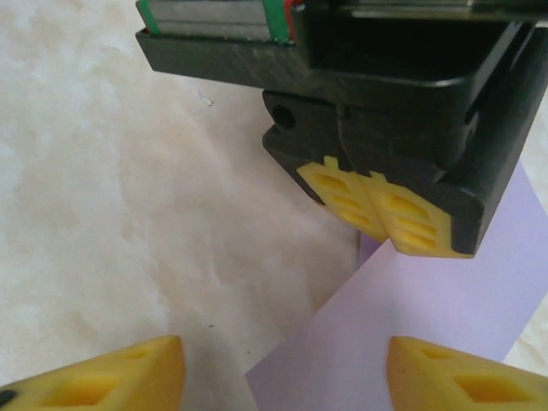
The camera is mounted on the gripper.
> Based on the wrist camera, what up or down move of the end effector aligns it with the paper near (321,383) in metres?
That's 0.042 metres down, gripper frame.
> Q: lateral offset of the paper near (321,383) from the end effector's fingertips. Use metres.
0.014 metres to the right, approximately.
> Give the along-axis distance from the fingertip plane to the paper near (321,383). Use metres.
About 0.025 metres.
